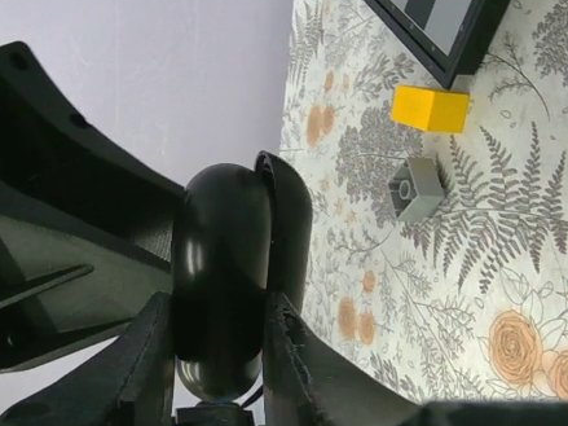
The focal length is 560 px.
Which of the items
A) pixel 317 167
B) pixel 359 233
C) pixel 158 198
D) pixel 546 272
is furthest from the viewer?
pixel 317 167

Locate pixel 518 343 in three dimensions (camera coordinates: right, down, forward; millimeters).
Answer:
(124, 70, 311)

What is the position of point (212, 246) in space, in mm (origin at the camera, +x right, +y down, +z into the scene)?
(-16, 8, 124)

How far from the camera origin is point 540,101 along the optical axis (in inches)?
12.04

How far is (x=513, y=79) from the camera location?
12.85 inches

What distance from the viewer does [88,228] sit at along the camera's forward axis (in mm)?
164

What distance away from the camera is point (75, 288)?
6.68 inches

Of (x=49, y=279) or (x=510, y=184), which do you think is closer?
(x=49, y=279)

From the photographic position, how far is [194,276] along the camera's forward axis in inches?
4.96

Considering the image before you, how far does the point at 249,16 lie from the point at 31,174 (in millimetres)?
607

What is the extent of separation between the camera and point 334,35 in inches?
22.68

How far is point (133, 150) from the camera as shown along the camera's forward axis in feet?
2.409

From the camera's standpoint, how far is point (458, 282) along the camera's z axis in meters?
0.362

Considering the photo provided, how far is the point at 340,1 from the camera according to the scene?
1.857 feet

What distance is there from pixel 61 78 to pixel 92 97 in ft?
0.147

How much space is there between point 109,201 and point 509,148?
0.229 meters

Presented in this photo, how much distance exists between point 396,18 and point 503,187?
15.5 centimetres

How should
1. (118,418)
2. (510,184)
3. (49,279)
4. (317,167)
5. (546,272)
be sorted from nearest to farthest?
1. (118,418)
2. (49,279)
3. (546,272)
4. (510,184)
5. (317,167)

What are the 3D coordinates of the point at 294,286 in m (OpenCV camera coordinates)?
(0.002, 0.020, 0.156)

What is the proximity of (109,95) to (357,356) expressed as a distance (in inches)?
18.09

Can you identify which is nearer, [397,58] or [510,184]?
[510,184]

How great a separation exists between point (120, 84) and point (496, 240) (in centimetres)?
53.9

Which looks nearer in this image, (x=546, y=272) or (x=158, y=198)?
(x=158, y=198)
